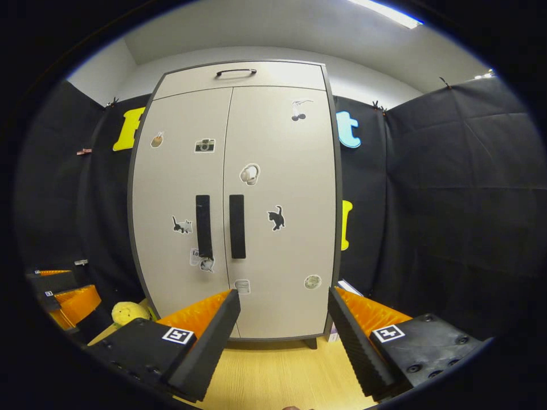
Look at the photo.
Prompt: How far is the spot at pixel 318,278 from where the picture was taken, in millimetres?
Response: 395

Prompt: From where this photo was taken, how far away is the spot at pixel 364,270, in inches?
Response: 39

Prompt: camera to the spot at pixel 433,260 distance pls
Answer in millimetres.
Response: 660

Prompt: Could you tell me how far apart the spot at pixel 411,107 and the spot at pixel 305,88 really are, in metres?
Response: 0.96

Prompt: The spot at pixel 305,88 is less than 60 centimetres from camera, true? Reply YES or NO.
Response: YES.

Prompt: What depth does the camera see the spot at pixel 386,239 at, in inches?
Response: 39

